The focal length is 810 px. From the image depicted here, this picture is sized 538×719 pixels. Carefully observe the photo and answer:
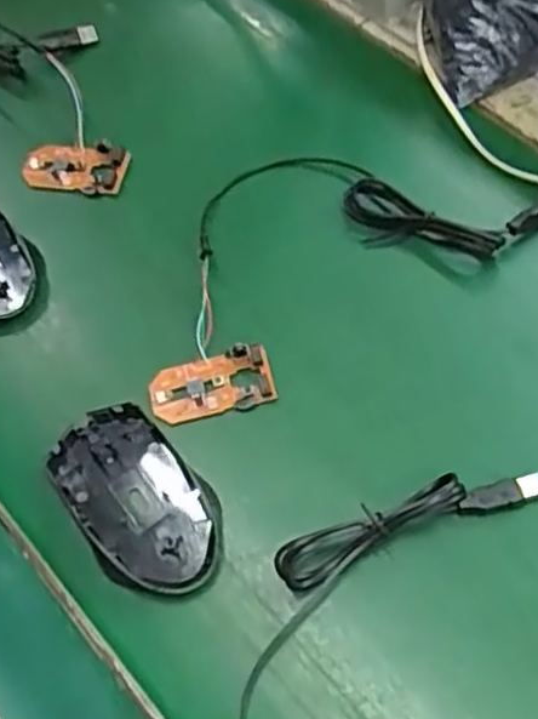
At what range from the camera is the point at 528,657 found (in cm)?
39.3

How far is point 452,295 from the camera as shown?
496 mm

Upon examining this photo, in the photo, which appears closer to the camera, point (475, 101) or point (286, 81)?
point (475, 101)

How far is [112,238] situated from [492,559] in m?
0.31

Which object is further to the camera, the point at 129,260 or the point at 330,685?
the point at 129,260

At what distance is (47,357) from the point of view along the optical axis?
49.2 cm

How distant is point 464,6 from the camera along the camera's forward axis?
1.816 feet

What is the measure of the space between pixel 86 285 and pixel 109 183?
8.2 centimetres

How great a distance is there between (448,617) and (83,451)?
214mm

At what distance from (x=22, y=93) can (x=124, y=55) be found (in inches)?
3.46

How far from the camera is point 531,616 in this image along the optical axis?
394 millimetres

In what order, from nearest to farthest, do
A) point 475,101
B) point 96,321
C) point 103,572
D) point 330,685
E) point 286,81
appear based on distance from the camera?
1. point 330,685
2. point 103,572
3. point 96,321
4. point 475,101
5. point 286,81

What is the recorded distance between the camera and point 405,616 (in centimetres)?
38.9

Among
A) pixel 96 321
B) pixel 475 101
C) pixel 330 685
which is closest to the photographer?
pixel 330 685

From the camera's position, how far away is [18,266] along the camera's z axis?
20.74 inches

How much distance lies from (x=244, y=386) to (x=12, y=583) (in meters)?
0.16

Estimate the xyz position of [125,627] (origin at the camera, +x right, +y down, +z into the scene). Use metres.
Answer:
(-0.072, 0.135, 0.406)

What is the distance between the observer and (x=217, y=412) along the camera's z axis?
45.9 centimetres

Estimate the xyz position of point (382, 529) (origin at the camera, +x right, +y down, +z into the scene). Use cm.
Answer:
(5.7, 8.5, 39.5)

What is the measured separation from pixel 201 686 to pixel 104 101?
45.8cm

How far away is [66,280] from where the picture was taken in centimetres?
52.5

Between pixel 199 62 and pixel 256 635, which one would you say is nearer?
pixel 256 635

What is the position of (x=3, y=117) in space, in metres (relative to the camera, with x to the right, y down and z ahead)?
(-0.191, -0.174, 0.611)
